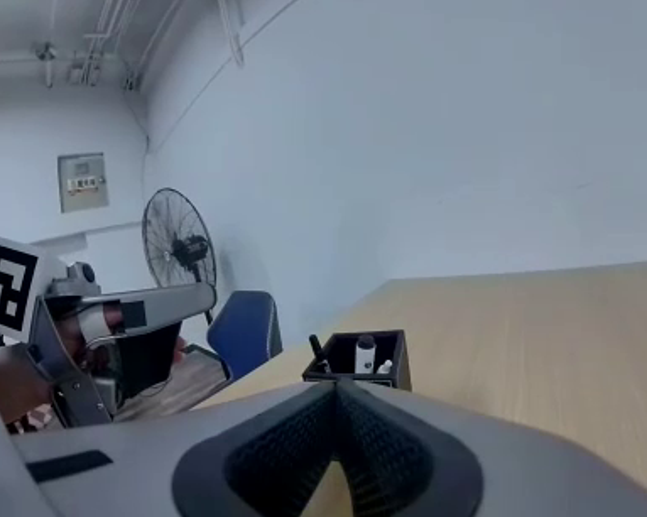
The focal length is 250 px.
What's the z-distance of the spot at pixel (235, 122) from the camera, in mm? 1274 millimeters
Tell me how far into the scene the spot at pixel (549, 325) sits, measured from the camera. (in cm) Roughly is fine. 36 centimeters
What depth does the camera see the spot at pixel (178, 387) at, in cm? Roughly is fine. 181 centimeters
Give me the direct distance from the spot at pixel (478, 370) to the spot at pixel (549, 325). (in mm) 189 millimeters
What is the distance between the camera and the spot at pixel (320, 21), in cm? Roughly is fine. 83 centimeters
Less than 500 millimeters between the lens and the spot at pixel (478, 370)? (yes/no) yes
